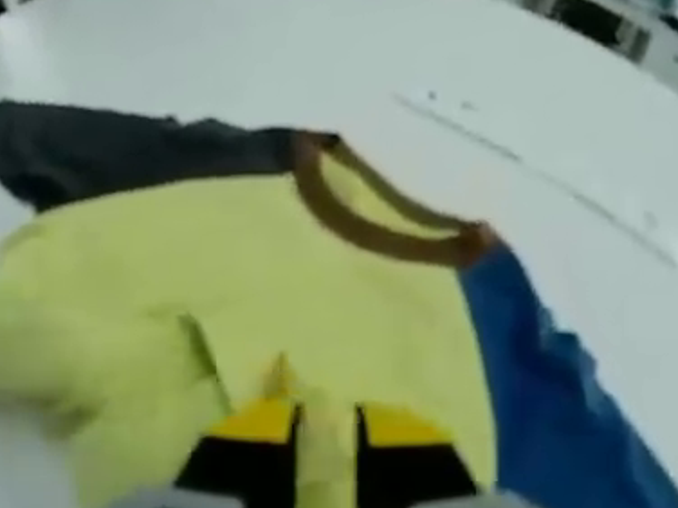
What distance separates pixel [597, 348] from the camera?
=> 7.2 inches
How far away from the viewer does pixel [146, 227] sit?
=> 8.3 inches
Depth estimate for pixel [552, 139], please.
=> 12.2 inches
Camera-wise, pixel [547, 353] or pixel [278, 161], which is closer?
=> pixel [547, 353]
